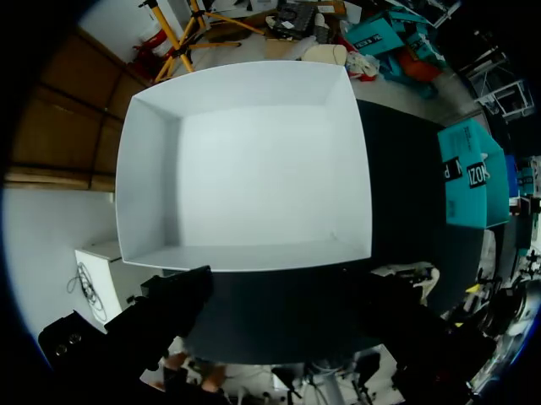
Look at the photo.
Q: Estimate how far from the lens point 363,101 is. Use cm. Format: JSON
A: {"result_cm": 35}
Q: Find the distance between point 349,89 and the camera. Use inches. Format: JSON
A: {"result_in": 8}
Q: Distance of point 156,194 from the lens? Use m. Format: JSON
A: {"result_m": 0.32}
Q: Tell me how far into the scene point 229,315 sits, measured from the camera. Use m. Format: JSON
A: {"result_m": 0.35}
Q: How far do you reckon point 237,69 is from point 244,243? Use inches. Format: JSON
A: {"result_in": 12}
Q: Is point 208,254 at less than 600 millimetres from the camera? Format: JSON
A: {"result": true}
